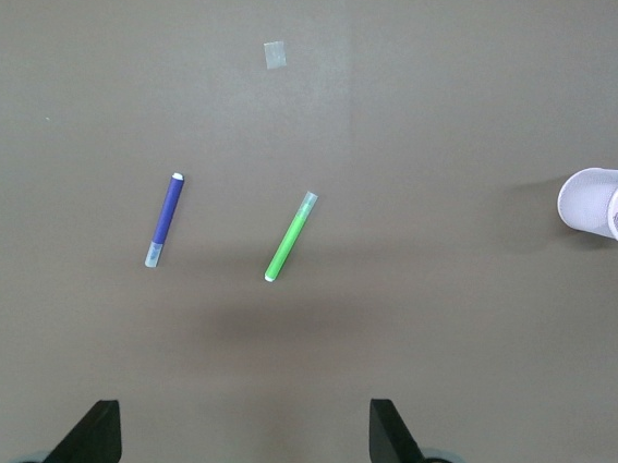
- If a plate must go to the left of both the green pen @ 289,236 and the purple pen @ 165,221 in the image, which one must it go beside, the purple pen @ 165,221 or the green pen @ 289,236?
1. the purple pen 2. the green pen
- 1. the purple pen
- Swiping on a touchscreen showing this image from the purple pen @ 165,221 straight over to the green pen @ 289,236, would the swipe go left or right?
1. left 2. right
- 2. right
